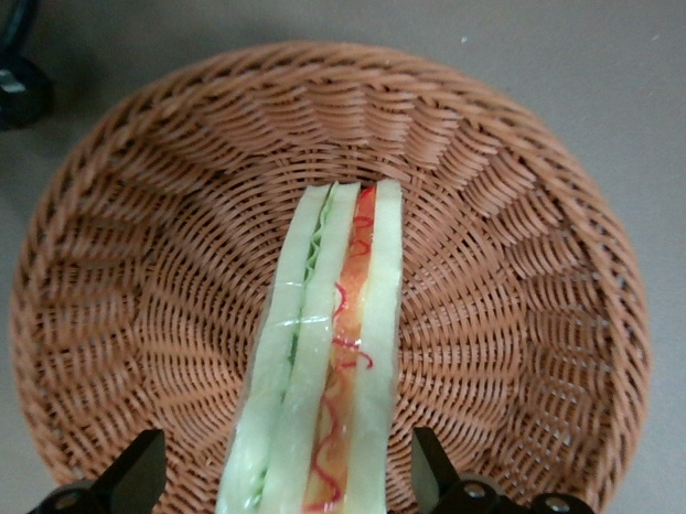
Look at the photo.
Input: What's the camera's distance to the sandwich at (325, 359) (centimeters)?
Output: approx. 15.2 centimeters
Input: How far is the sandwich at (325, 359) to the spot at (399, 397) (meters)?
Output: approx. 0.094 meters
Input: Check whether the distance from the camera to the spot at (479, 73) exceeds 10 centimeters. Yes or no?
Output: yes
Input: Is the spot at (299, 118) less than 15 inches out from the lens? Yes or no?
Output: yes
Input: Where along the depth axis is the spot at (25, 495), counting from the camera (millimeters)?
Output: approx. 263 millimeters
